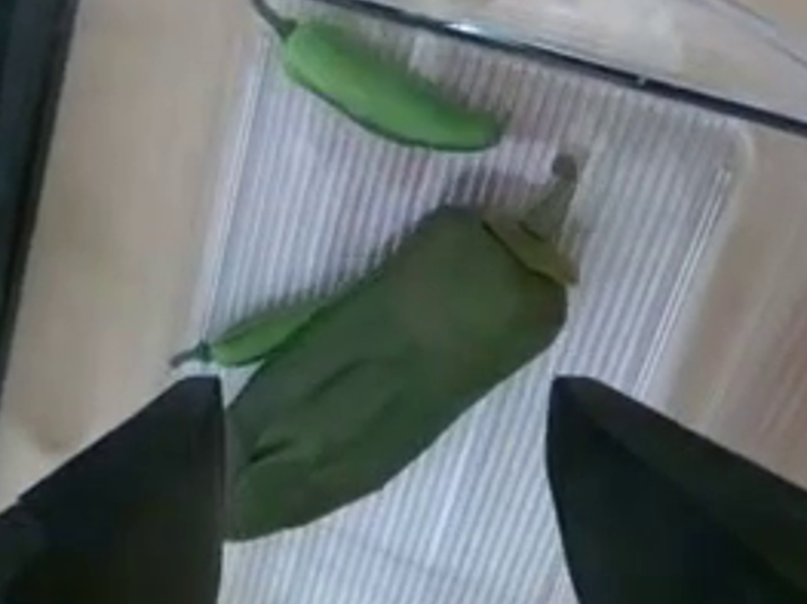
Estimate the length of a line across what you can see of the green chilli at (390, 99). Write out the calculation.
Actual span ≈ 5.4 cm
Edge pixels: (277, 36), (478, 149)
Span in pixels = √((478 − 277)² + (149 − 36)²) = 231 px
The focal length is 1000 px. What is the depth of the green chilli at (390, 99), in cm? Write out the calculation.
Depth = focal length × actual span ÷ span in pixels = 1000 × 5.4 ÷ 231 = 23.4 cm
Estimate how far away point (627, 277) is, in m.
0.24
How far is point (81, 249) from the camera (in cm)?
28.6
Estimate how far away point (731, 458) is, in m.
0.08
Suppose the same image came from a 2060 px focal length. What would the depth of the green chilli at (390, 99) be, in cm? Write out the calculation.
Depth = focal length × actual span ÷ span in pixels = 2060 × 5.4 ÷ 231 = 48.2 cm
